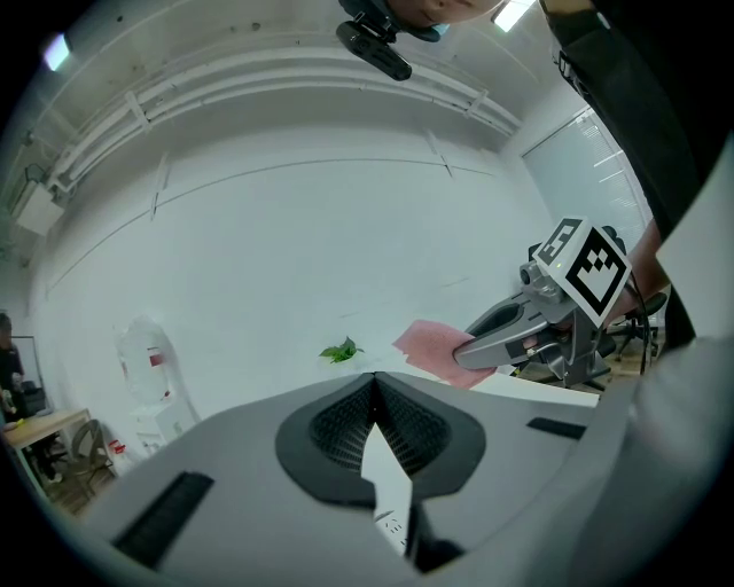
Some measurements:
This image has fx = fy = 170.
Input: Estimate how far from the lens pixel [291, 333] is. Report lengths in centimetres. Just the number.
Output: 89.1
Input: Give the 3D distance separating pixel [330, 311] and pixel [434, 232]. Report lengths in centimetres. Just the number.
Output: 93.7
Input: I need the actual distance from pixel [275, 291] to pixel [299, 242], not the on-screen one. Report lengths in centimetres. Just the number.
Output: 31.9
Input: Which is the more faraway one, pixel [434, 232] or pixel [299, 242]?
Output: pixel [434, 232]
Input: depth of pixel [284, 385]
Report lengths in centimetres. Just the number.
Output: 83.9
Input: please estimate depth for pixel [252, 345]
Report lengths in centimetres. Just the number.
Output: 82.5
